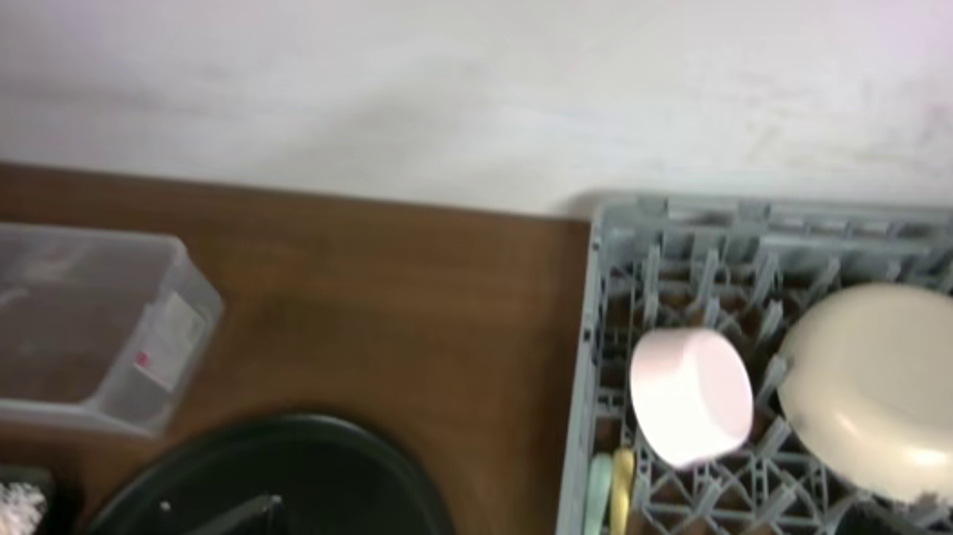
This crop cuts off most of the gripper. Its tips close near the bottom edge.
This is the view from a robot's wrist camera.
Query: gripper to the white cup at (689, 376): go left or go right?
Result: right
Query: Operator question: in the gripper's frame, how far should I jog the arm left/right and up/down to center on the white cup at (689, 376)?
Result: right by 96 mm, down by 162 mm
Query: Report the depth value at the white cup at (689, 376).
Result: around 456 mm
